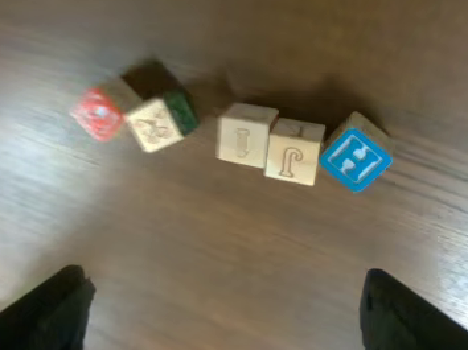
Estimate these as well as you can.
Would you agree or disagree that, from the camera's view, the blue block near (353, 159) is not on the gripper's right?
disagree
If a reach ended at the blue block near (353, 159) instead of the beige block near (247, 119), which way must the arm go to fix it, right or left?
left
